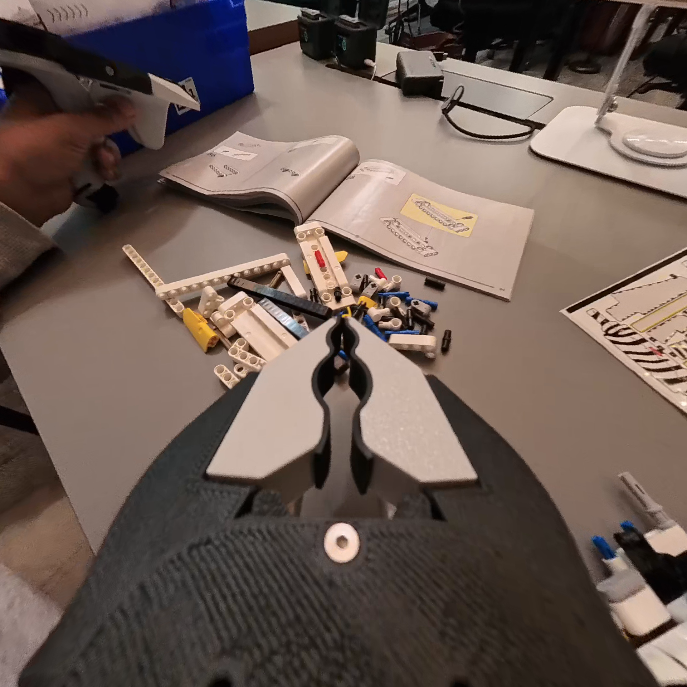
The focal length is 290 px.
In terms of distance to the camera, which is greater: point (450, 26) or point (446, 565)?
Point (450, 26)
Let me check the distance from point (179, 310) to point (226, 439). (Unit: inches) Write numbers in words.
Seven inches
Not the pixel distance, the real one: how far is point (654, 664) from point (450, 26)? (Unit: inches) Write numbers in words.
Ninety-one inches
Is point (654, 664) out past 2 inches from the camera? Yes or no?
Yes
